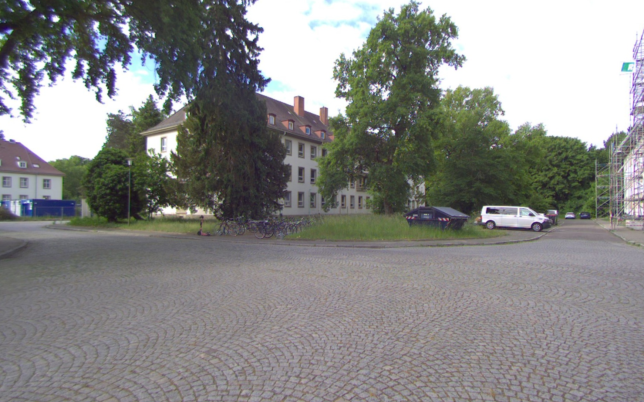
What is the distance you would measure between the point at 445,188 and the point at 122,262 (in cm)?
4741

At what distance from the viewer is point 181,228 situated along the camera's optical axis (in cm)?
2425

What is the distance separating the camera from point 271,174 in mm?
37405

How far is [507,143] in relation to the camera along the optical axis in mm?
58576

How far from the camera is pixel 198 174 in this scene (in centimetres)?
2804

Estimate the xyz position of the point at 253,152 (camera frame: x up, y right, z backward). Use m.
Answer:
(3.59, -5.26, -28.10)

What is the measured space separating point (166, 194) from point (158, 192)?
5.29 m

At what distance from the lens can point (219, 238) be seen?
18.1m

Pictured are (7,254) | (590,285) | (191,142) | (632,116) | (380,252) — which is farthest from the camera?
(632,116)

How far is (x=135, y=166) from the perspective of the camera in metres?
32.2

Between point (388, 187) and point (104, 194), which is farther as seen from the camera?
point (388, 187)

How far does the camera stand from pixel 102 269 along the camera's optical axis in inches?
343

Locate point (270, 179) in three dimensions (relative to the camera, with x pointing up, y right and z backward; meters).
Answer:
(1.84, -4.64, -32.99)

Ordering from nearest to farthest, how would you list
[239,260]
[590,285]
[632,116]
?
[590,285] < [239,260] < [632,116]

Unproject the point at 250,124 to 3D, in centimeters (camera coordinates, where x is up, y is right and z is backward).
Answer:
(580, -566, -2863)

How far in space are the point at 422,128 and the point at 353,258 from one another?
2853 centimetres

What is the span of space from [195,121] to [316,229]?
15930 millimetres

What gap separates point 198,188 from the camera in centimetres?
2818

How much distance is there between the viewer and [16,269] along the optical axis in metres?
8.87

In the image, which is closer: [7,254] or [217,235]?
[7,254]

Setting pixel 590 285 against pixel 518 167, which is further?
pixel 518 167

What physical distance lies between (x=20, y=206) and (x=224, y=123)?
2046 inches

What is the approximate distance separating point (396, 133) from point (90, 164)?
28.8 meters
